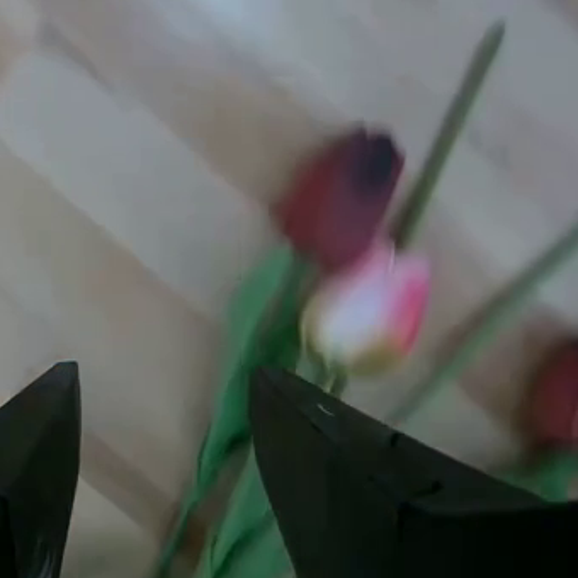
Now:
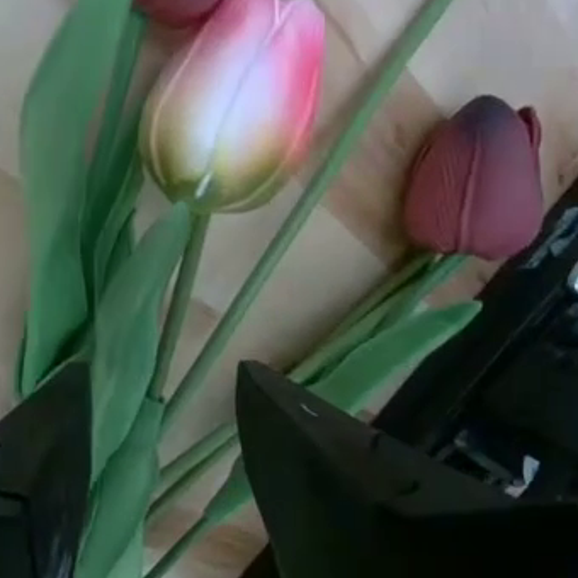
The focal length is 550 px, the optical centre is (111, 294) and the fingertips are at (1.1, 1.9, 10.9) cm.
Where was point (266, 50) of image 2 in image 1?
[380, 287]
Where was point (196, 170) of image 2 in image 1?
[322, 348]
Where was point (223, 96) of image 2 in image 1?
[348, 309]
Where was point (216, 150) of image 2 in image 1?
[342, 337]
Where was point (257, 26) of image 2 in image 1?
[372, 269]
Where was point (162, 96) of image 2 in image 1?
[309, 300]
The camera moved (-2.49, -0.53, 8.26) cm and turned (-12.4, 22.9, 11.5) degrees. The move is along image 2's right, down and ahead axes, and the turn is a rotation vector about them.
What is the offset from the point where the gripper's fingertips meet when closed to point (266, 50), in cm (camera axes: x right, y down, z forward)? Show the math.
Same point in image 1: (380, 287)
Lens distortion: small
Without the rotation = (380, 287) rotated by (12.4, -22.9, -11.5) degrees = (129, 143)
Shift in x = 129 − 266 = -137 px
Pixels from centre = 129 − 111 = 18 px
Depth = (focal length × move right − pixels from centre × move ahead) / shift = (550 × (-2.49) − 18 × 8.26) / (-137) = (-1369.5 − 148.68) / (-137) = -1518.18 / (-137) = 11.1 cm
Right of the camera = (x − centre x) × depth / focal length = (266 − 111) × 11.1 / 550 = 3.1 cm
Down from the camera = (y − centre y) × depth / focal length = (50 − 294) × 11.1 / 550 = -4.9 cm
Offset = (right, down, depth) − fingertips = (3.1, -4.9, 11.1) − (1.1, 1.9, 10.9) = (2.0, -6.8, 0.2) cm
Would closing now pinch that exact spot? no
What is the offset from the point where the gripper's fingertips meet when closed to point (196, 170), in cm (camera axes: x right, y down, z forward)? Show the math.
Same point in image 1: (322, 348)
Lens distortion: small
Without the rotation = (322, 348) rotated by (12.4, -22.9, -11.5) degrees = (88, 209)
Shift in x = 88 − 196 = -108 px
Pixels from centre = 88 − 111 = -23 px
Depth = (focal length × move right − pixels from centre × move ahead) / shift = (550 × (-2.49) − (-23) × 8.26) / (-108) = (-1369.5 − (-189.98)) / (-108) = -1179.52 / (-108) = 10.9 cm
Right of the camera = (x − centre x) × depth / focal length = (196 − 111) × 10.9 / 550 = 1.7 cm
Down from the camera = (y − centre y) × depth / focal length = (170 − 294) × 10.9 / 550 = -2.5 cm
Offset = (right, down, depth) − fingertips = (1.7, -2.5, 10.9) − (1.1, 1.9, 10.9) = (0.6, -4.4, 0.0) cm
Would closing now pinch that exact spot? no
